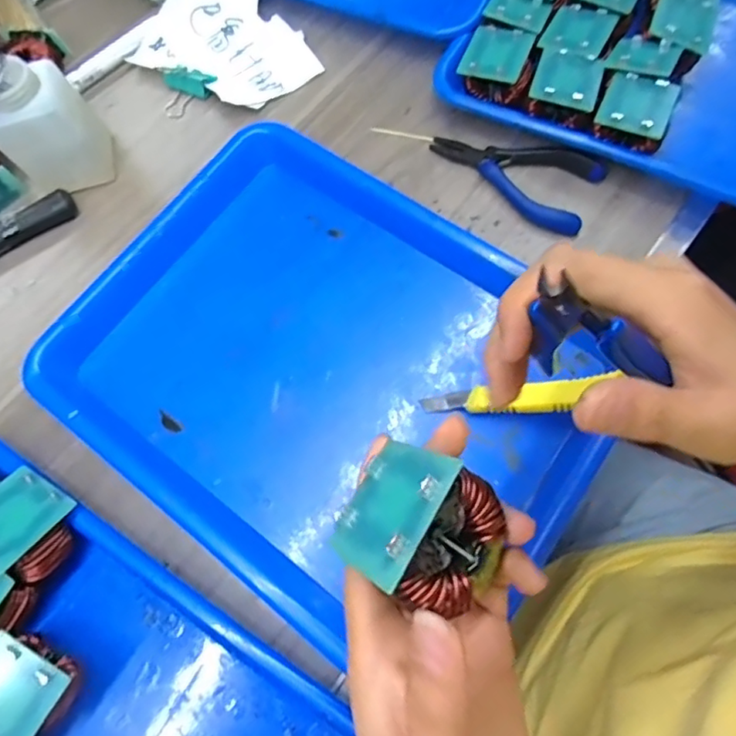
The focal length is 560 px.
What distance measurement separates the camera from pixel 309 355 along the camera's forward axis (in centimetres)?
39.4

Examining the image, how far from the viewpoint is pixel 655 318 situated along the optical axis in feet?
0.551

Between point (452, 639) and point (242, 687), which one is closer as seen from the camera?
point (452, 639)

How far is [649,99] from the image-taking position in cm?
36.3

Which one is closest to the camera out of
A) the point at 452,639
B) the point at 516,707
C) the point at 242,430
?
the point at 452,639

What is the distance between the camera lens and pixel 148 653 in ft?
1.140

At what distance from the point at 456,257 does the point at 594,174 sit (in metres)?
0.123

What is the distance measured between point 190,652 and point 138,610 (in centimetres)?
3.9

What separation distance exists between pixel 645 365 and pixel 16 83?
1.376 ft

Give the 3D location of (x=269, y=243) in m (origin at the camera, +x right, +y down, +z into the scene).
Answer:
(-0.071, -0.092, 0.409)

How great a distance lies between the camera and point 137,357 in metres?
0.392

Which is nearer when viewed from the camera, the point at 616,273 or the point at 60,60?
the point at 616,273

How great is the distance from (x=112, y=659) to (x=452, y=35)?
0.485 metres

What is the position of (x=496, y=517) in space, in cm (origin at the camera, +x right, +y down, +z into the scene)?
(4.6, 5.2, 20.3)

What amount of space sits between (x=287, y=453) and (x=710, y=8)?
0.444 meters

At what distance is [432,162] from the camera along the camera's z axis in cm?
41.8

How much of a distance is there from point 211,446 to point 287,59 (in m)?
0.326

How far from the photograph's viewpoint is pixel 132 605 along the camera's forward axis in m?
0.354

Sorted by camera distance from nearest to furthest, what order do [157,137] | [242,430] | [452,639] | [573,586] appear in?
[452,639], [242,430], [573,586], [157,137]

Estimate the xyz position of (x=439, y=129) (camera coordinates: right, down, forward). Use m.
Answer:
(0.057, -0.188, 0.425)

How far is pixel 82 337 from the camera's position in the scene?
0.386 metres

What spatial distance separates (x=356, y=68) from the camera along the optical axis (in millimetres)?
454

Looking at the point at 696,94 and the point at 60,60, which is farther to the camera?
the point at 60,60
